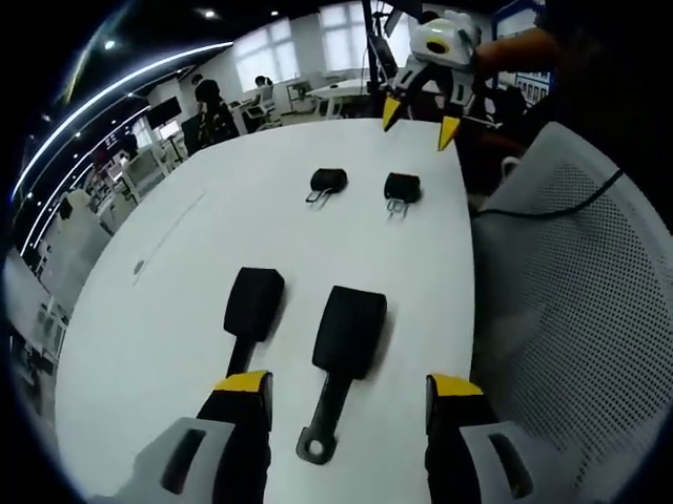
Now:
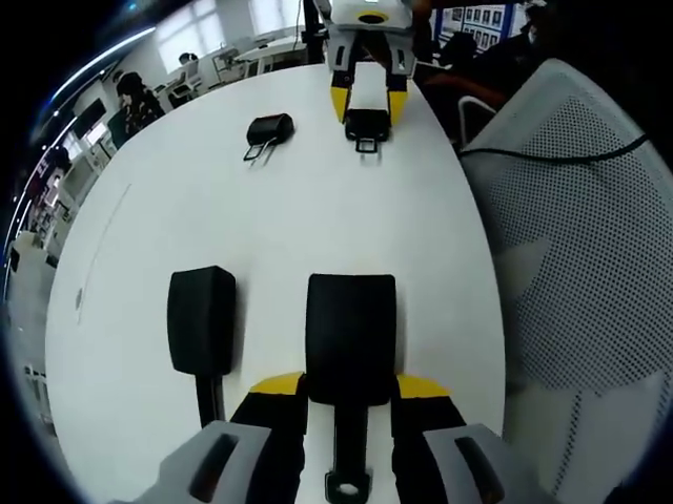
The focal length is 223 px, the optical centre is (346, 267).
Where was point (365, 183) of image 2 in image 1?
[389, 233]
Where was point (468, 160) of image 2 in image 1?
[479, 220]
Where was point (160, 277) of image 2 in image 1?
[223, 270]
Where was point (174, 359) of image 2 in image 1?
[226, 321]
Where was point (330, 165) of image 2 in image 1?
[368, 216]
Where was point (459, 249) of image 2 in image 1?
[447, 289]
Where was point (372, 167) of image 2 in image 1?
[397, 223]
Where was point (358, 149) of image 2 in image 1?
[389, 208]
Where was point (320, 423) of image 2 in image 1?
[314, 387]
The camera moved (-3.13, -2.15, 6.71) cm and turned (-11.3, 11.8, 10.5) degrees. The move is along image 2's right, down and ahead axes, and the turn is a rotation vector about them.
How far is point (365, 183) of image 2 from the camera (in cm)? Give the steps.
Same point in image 1: (389, 233)
Lens distortion: small
With the camera's turn undone = (389, 233) rotated by (11.3, -11.8, -10.5) degrees = (332, 184)
Shift in x = 332 - 365 = -33 px
Pixels from centre = 332 - 346 = -14 px
Depth = (focal length · move right - pixels from centre · move ahead) / shift = (223 · (-3.13) - (-14) · 6.71) / (-33) = (-697.99 - (-93.94)) / (-33) = -604.05 / (-33) = 18.3 cm
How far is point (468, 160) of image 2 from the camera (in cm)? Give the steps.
Same point in image 1: (479, 220)
Lens distortion: too large to triangulate
Depth ≈ 20.3 cm
